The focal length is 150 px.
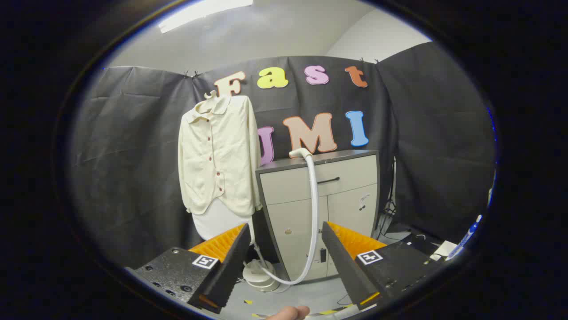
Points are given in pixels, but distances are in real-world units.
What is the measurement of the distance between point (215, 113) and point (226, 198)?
440mm

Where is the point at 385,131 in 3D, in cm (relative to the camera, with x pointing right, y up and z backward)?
(78.4, 31.3, -94.5)

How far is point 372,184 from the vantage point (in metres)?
0.572

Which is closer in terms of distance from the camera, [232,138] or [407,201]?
[232,138]

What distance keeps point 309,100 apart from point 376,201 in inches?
33.24

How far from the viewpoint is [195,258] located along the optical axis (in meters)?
0.061

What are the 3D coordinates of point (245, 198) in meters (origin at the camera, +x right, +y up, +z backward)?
(-0.171, -0.151, -0.557)

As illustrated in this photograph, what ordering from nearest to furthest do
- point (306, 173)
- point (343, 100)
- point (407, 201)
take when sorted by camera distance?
point (306, 173) < point (343, 100) < point (407, 201)

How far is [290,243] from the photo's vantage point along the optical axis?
0.588 metres

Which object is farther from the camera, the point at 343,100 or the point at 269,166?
the point at 343,100

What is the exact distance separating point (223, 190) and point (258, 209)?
0.587 feet

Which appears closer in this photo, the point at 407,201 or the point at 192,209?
the point at 192,209

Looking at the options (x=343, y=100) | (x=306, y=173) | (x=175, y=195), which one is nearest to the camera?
(x=306, y=173)

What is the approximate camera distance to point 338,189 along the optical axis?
561 mm

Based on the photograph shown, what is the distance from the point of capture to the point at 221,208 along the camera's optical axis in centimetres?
56.2

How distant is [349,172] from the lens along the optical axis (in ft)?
1.823

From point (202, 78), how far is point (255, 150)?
40.67 inches

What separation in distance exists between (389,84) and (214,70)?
157.8 centimetres

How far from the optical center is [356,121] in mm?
951

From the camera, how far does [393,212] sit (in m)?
1.211

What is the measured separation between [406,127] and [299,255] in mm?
1337

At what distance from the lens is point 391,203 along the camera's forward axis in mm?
1212

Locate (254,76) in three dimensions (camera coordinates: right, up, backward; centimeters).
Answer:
(-25.1, 77.5, -88.6)
